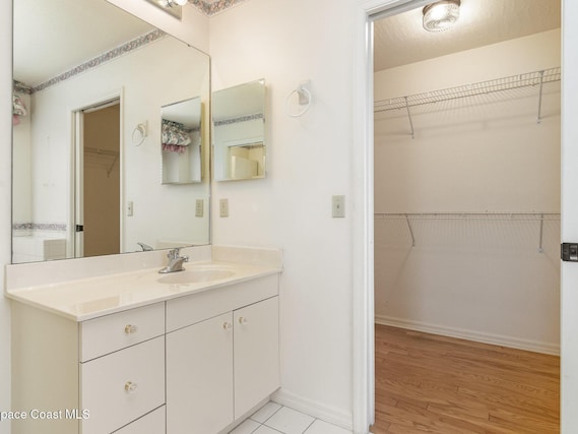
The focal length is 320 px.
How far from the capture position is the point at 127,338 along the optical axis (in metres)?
1.07

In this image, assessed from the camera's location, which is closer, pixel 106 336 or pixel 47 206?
pixel 106 336

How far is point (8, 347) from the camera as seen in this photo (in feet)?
4.04

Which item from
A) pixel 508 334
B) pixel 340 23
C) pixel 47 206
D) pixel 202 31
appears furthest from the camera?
pixel 508 334

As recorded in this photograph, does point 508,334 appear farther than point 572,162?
Yes

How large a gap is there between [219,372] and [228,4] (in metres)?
2.19

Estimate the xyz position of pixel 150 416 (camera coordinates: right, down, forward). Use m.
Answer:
(-0.50, 0.73, 1.14)

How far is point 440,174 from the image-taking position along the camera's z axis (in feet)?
9.81

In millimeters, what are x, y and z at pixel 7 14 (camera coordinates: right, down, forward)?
(-1148, -825, 1255)

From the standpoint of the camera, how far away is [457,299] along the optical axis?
292 centimetres

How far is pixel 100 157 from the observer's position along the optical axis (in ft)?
5.30

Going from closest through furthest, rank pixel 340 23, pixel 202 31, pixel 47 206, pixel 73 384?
pixel 73 384 → pixel 47 206 → pixel 340 23 → pixel 202 31

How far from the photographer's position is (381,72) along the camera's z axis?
3.24m

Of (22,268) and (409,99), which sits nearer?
(22,268)

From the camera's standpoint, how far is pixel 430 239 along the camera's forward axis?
3.05 m

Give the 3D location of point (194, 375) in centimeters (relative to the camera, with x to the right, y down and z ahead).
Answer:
(-39, 66, 131)

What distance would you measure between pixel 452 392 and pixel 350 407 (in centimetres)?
79

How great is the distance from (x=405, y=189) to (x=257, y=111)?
73.3 inches

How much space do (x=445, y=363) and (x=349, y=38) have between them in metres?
2.29

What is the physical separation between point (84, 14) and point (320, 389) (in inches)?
88.6

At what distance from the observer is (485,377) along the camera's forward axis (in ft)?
7.19

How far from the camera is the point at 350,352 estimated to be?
5.35 feet

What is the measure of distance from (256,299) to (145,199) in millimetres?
854
